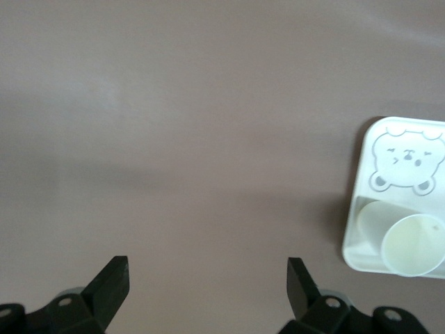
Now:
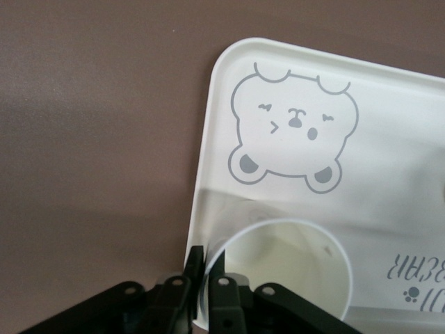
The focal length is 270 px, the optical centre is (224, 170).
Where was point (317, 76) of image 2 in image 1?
[422, 131]
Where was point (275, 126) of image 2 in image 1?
[396, 160]
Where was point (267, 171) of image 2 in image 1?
[390, 184]
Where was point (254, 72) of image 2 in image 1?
[385, 131]
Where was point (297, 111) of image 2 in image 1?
[409, 151]
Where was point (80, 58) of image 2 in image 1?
[295, 132]
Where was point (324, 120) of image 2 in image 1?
[425, 154]
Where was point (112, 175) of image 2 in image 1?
[308, 189]
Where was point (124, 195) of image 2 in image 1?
[314, 199]
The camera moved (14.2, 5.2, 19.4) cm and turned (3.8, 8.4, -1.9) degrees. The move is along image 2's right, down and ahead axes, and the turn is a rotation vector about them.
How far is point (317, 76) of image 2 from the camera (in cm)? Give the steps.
In image 1: (422, 131)
Lens distortion: small
Corrected for the turn = (422, 131) rotated by (-3.8, -8.4, 1.9) degrees = (366, 157)
Disparity in y = 157 - 76 = 81 px
Pixels from centre = 157 - 170 = -13 px
Depth = (focal length · move down - pixels from centre · move ahead) / disparity = (270 · 5.2 - (-13) · 19.4) / 81 = (1404 - (-252.2)) / 81 = 1656.2 / 81 = 20.4 cm
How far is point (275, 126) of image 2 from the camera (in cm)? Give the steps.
In image 1: (396, 160)
Lens distortion: small
Corrected for the turn = (396, 160) rotated by (-3.8, -8.4, 1.9) degrees = (345, 183)
Disparity in x = 345 - 275 = 70 px
Pixels from centre = 345 - 224 = 121 px
Depth = (focal length · move right - pixels from centre · move ahead) / disparity = (270 · 14.2 - 121 · 19.4) / 70 = (3834 - 2347.4) / 70 = 1486.6 / 70 = 21.2 cm
